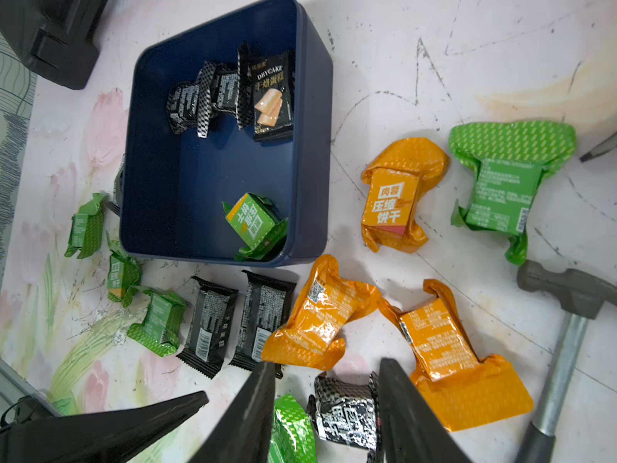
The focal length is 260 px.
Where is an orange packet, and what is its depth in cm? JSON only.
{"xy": [333, 301], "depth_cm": 18.6}
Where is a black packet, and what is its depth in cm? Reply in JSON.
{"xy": [269, 294], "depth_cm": 22.3}
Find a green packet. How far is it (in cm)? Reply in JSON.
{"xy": [513, 155], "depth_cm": 16.8}
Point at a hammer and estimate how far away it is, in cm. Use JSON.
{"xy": [577, 288], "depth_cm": 14.4}
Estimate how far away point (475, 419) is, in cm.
15.3
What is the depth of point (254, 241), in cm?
22.4
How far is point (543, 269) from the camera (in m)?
0.152
